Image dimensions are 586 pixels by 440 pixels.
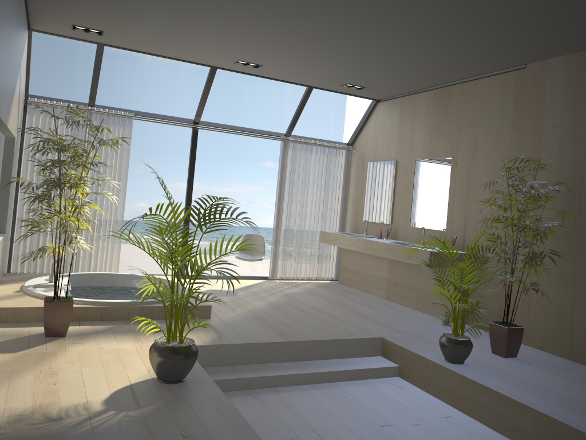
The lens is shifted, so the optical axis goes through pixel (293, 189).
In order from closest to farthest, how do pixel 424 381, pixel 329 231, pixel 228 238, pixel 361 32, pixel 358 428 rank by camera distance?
pixel 358 428
pixel 424 381
pixel 361 32
pixel 329 231
pixel 228 238

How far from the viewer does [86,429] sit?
2.40 metres

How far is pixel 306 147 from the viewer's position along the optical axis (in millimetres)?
7531

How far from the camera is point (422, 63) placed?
5.42 metres

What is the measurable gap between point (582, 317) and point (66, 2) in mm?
5300

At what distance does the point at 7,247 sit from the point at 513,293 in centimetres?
533

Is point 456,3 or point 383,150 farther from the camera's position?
point 383,150

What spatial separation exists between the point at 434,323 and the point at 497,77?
2.73 meters

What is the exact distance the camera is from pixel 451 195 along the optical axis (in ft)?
19.4

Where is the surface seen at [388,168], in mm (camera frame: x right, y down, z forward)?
(1320, -296, 7016)

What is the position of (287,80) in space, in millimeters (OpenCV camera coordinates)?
(-72, -1441, 6698)

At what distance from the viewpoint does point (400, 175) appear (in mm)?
6786

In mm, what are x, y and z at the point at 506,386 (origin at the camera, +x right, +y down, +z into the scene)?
(1510, 1389, 3579)

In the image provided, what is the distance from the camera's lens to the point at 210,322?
15.1 ft

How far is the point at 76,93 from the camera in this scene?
15568 millimetres

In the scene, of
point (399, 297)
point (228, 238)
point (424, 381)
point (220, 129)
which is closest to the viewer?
point (424, 381)

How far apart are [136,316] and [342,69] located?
138 inches

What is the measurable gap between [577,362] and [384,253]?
7.53 feet

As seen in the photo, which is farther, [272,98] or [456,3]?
[272,98]

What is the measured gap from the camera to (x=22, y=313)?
408 cm

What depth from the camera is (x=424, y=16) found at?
4.12 meters

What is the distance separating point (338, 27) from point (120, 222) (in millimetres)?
3678

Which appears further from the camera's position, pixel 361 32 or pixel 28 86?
pixel 28 86
